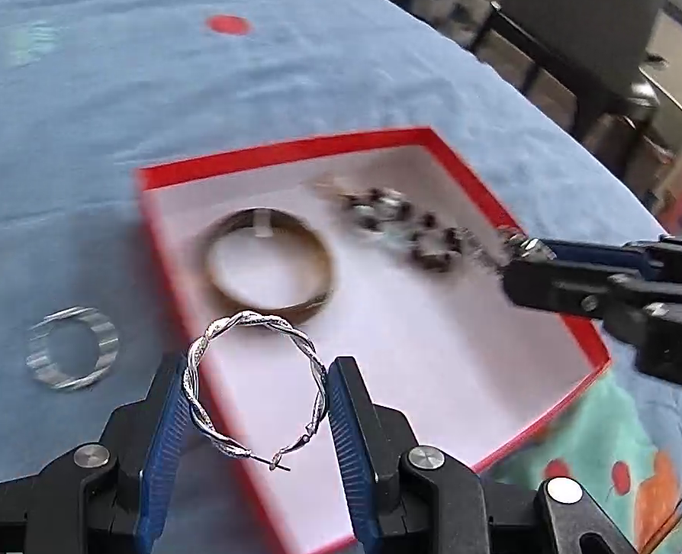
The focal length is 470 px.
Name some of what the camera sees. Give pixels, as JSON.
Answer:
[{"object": "twisted silver hoop", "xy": [254, 388]}]

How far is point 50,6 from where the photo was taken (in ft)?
1.23

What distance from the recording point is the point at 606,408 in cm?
25.7

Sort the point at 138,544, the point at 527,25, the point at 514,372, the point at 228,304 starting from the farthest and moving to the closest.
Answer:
the point at 527,25 > the point at 514,372 > the point at 228,304 > the point at 138,544

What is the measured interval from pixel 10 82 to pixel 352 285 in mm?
315

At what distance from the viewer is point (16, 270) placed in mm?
200

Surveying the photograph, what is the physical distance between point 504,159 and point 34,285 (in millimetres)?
355

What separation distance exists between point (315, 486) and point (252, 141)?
228 mm

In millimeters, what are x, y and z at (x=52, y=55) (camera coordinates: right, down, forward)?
(-247, -195, 321)

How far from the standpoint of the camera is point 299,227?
0.27m

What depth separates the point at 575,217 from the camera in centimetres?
35.7

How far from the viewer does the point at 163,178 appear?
0.762 ft

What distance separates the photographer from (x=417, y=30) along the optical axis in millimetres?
530

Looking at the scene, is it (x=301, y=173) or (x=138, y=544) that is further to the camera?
(x=301, y=173)

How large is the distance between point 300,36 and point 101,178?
0.890ft

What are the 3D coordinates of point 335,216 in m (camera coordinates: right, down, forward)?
(-0.003, -0.037, 0.290)

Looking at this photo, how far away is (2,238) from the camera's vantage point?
207 mm

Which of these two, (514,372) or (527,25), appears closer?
(514,372)
